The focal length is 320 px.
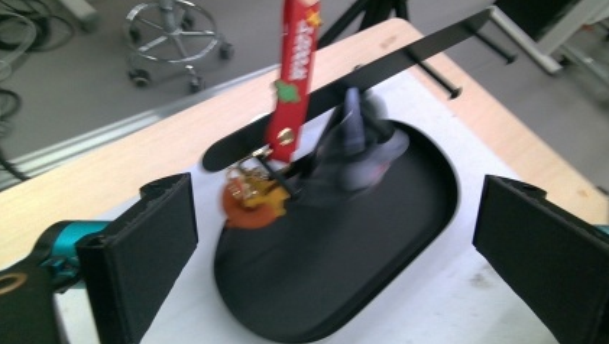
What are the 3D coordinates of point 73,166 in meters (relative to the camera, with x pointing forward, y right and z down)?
(0.339, -0.252, -0.006)

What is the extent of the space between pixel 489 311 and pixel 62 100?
131.1 cm

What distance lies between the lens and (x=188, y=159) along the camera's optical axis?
0.369m

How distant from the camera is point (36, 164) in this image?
0.954 meters

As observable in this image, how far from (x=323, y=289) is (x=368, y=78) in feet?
0.678

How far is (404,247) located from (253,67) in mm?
1101

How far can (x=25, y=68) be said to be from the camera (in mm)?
1083

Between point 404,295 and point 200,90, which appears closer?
point 404,295

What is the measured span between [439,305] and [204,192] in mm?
273

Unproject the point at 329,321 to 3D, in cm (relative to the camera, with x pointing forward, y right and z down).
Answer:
(29.7, 2.3, 14.2)

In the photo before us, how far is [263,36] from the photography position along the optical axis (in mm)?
1357

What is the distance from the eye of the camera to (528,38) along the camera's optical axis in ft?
5.515

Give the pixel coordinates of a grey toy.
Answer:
[355, 146]

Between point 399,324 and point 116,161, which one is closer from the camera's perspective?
point 399,324

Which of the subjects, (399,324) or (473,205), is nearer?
(399,324)

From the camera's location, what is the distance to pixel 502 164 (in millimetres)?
431

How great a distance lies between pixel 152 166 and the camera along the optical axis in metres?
0.355

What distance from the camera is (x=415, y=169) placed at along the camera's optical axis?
1.302ft

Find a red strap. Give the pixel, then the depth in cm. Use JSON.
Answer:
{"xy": [294, 78], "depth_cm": 16.5}
